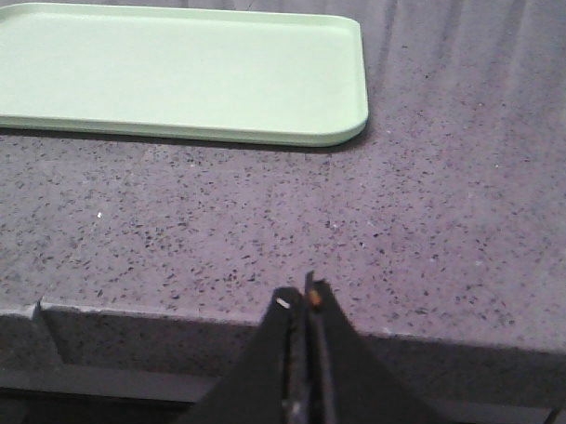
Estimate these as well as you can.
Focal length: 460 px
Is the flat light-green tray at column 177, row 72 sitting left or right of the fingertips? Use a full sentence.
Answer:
For the flat light-green tray at column 177, row 72, it's left.
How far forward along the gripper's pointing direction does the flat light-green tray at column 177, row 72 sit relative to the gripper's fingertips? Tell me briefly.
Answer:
28.1cm or so.
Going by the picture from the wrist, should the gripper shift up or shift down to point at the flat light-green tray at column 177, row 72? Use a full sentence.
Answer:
Shift up, then it points at the flat light-green tray at column 177, row 72.
